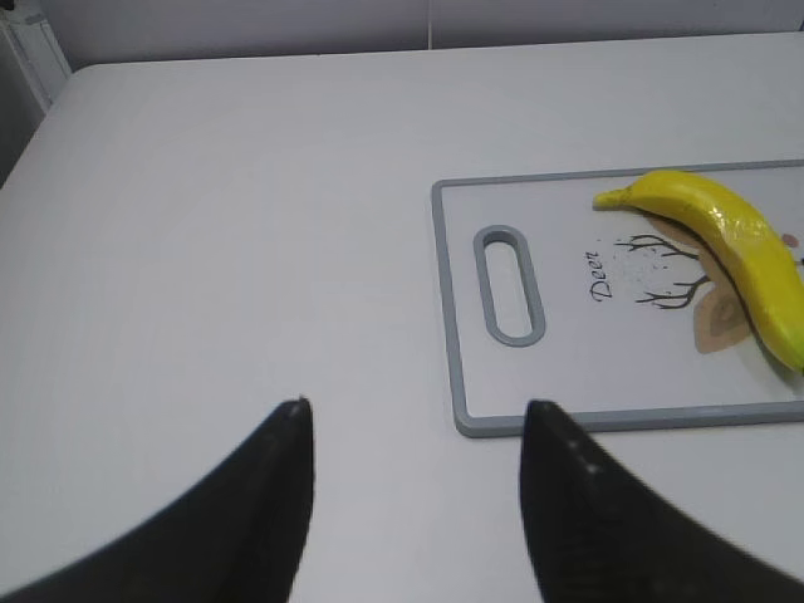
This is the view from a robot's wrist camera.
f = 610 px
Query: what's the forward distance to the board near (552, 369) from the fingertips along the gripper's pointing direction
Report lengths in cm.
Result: 24.9 cm
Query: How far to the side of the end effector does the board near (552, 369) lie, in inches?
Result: 3.5 in right
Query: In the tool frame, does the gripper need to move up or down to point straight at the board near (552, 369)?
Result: down
